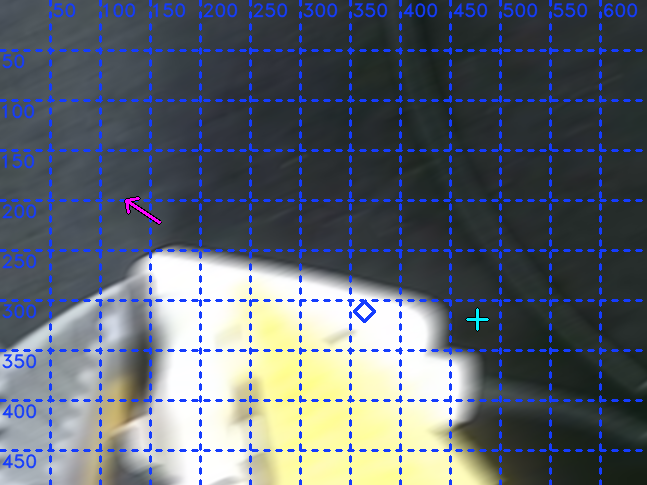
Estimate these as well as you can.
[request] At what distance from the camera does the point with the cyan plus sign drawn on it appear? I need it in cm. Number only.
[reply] 16.5
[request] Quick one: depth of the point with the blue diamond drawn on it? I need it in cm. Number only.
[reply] 14.4
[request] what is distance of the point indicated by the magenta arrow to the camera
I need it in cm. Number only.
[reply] 15.3
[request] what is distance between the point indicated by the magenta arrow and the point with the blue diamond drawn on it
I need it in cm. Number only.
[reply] 4.5
